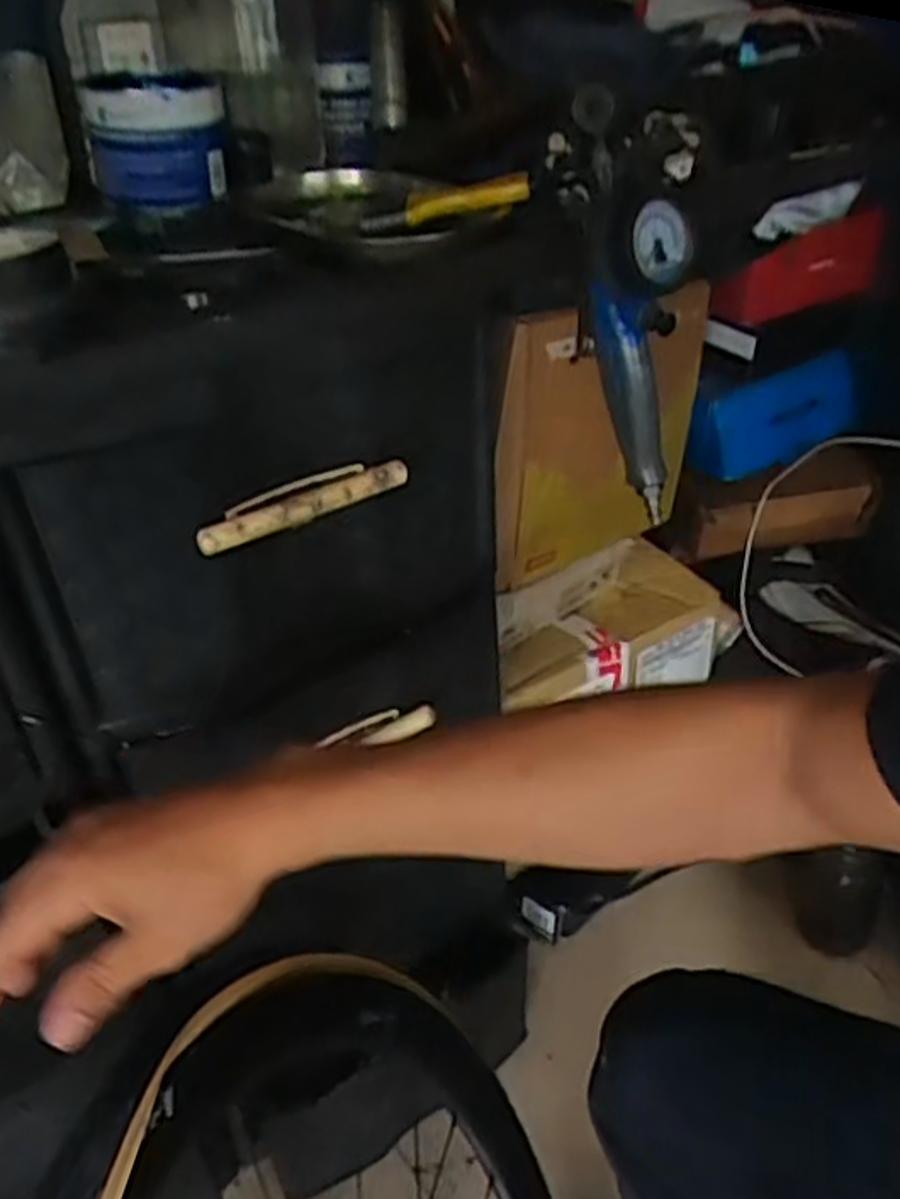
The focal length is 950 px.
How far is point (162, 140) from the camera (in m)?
0.697
